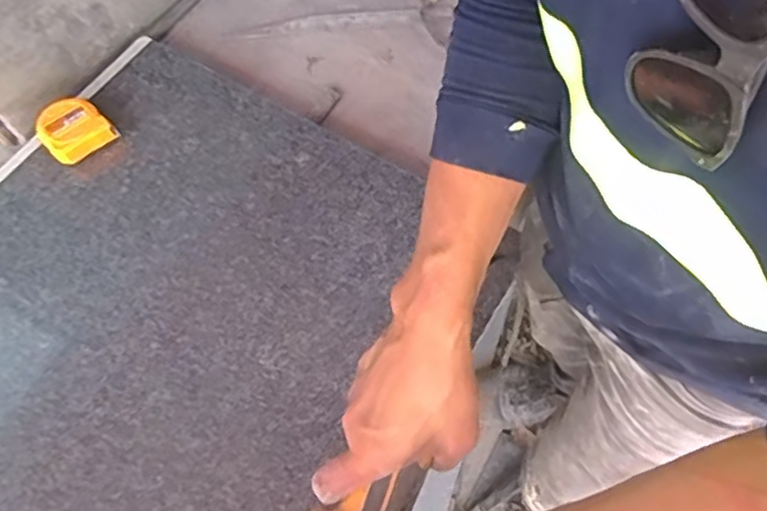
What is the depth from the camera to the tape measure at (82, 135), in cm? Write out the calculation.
Edges: (45, 147), (98, 109)
Actual span parallel to the image plane ≈ 6.6 cm
Span in the image = sqrt((98 - 45)^2 + (147 - 109)^2) = 65 px
Focal length ≈ 650 px
Distance from the camera = focal length * actual span / span in the image = 650 * 6.6 / 65 = 66.0 cm
